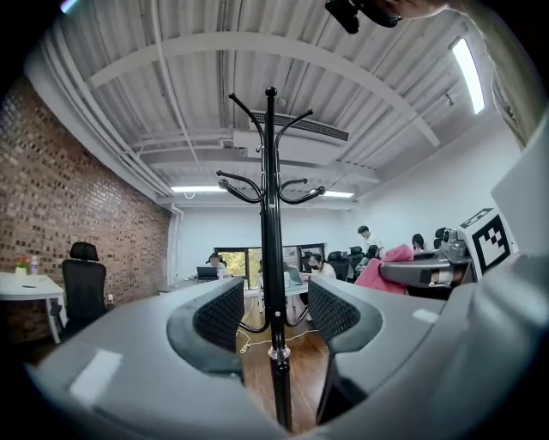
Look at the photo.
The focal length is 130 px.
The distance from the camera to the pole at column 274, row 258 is 11 inches.
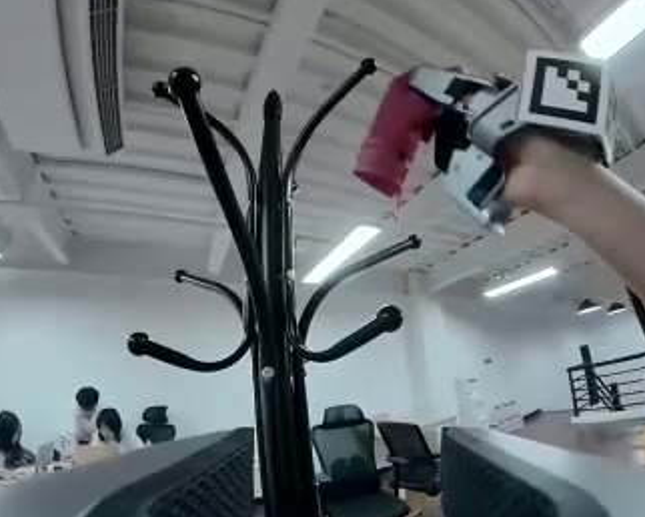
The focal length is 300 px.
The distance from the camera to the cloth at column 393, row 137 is 12 inches.
